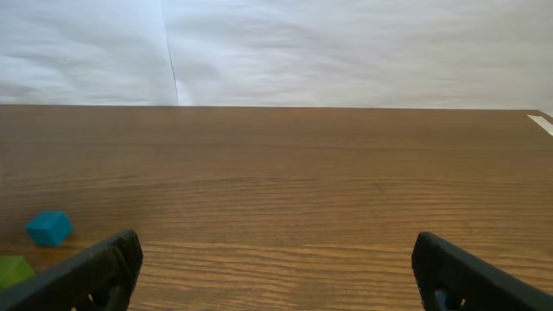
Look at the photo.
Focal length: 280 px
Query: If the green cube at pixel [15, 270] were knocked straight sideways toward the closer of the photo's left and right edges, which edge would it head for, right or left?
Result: Left
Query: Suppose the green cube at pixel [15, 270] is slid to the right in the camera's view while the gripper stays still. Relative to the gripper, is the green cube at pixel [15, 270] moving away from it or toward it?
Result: Toward it
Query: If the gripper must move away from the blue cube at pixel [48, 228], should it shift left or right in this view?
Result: Right
